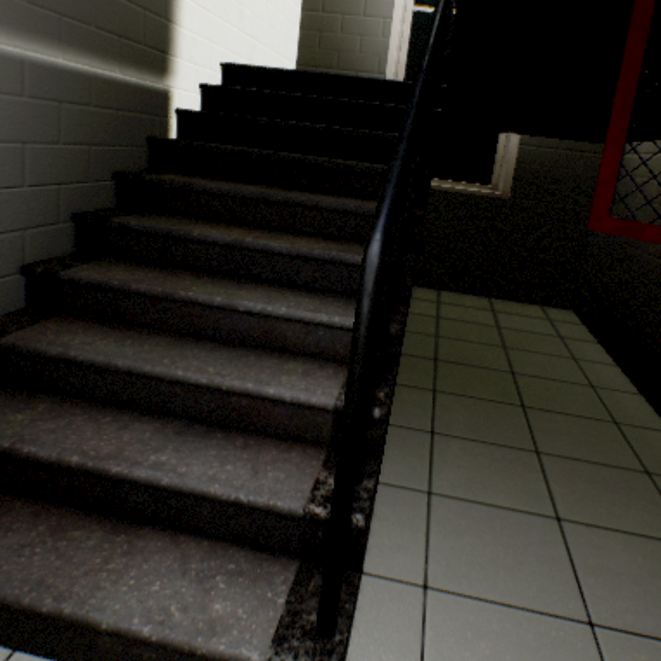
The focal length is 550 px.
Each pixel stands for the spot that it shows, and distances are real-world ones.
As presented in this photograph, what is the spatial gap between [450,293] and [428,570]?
3.85m

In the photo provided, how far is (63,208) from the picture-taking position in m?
2.37

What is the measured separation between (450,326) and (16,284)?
312cm

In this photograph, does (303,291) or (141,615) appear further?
(303,291)

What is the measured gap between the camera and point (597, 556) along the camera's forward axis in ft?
6.67

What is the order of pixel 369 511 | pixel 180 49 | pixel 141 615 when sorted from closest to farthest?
pixel 141 615 < pixel 369 511 < pixel 180 49

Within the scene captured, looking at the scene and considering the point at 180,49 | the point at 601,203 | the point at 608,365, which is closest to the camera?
the point at 601,203

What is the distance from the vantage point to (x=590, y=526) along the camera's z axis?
2.19 m

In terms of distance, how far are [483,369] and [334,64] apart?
3.31 metres

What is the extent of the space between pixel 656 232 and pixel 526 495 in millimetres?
1177

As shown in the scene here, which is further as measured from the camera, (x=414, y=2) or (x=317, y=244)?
(x=414, y=2)

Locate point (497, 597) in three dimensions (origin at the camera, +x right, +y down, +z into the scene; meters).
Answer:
(0.53, 0.82, 1.81)

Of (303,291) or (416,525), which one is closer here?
(416,525)

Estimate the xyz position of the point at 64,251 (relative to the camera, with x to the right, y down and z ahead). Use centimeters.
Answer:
(-115, -36, 245)

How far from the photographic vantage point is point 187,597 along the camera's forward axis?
4.86 feet

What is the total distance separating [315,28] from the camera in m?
5.01

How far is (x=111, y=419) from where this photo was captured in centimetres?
189

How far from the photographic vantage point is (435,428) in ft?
9.20

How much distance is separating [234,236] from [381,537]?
4.28 feet

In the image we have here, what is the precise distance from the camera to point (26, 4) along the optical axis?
193 cm

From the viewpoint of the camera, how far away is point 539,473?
2.51 metres

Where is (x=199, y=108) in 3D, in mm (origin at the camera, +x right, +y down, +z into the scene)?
(-815, -1412, 3392)

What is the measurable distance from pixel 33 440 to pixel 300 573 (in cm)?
88
